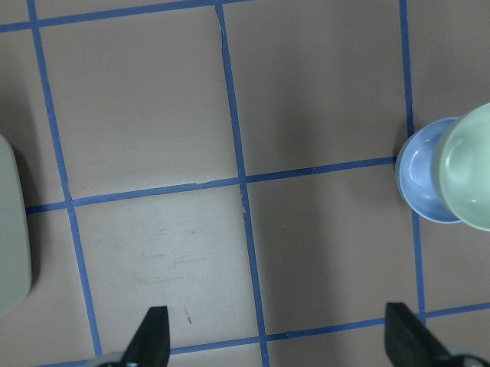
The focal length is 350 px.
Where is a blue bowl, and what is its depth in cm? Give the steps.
Location: (414, 160)
Edges: (425, 126), (428, 218)
Apparent size = sqrt((428 - 425)^2 + (218 - 126)^2) = 92 px
True size: about 12.1 cm
Distance from the camera = focal length * true size / apparent size = 350 * 12.1 / 92 = 46.0 cm
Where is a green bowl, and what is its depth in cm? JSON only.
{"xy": [462, 154], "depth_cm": 46.5}
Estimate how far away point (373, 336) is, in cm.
53.0
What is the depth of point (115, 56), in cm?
46.8
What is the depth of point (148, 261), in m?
0.50
